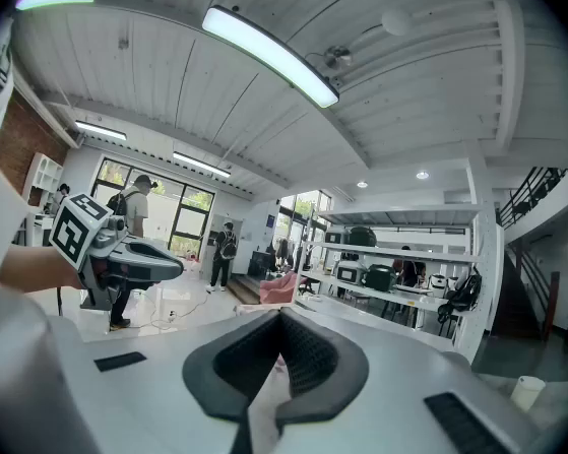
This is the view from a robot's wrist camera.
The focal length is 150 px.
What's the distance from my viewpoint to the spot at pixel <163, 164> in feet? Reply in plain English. From the viewpoint of this photo, the spot at pixel <163, 164> is 10.9 feet away.
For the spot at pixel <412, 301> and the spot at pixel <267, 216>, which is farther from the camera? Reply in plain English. Ranking the spot at pixel <412, 301> and the spot at pixel <267, 216> by depth, the farther comes out as the spot at pixel <267, 216>.
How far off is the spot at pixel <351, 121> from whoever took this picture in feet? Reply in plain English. The spot at pixel <351, 121> sits 5.2 feet from the camera.
